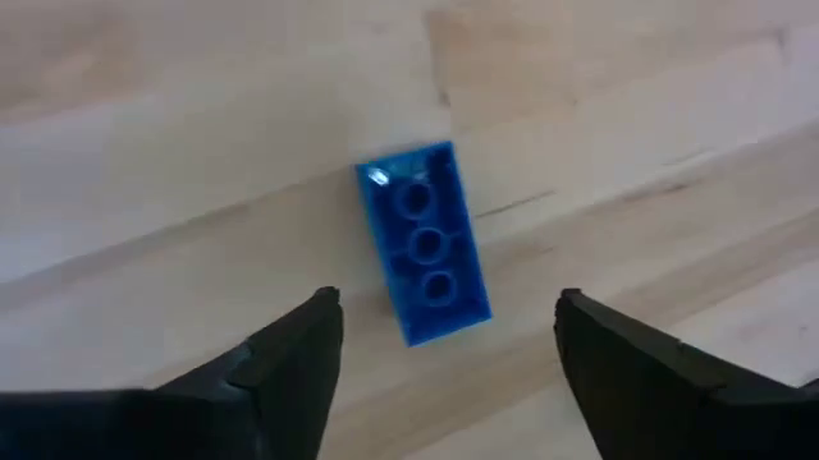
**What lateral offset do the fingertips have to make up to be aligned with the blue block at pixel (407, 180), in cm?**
left by 1.2

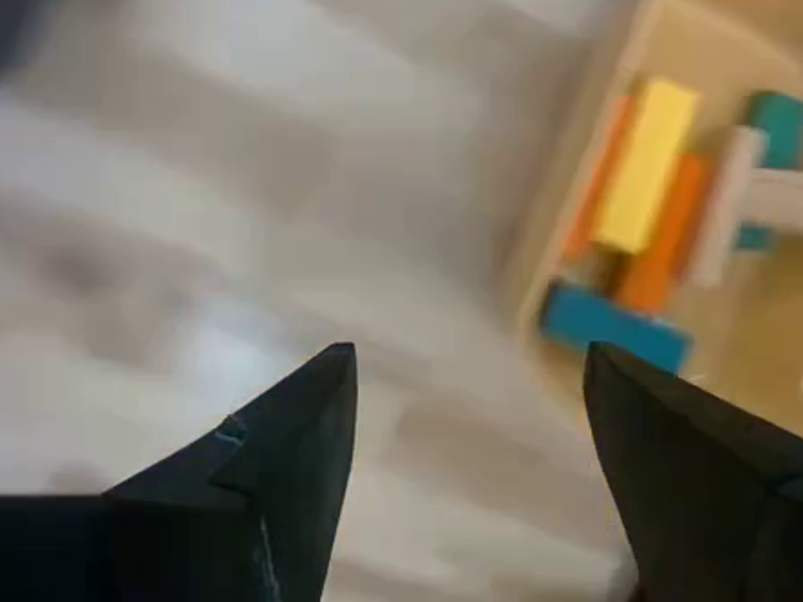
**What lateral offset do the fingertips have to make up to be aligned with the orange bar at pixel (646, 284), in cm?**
right by 8.3

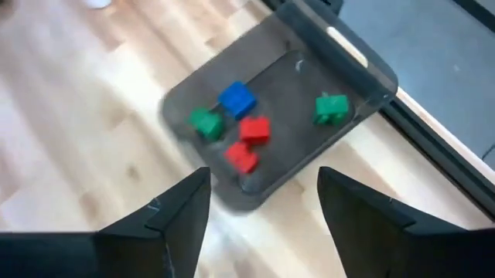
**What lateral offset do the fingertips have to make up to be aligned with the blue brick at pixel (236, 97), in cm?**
left by 2.3

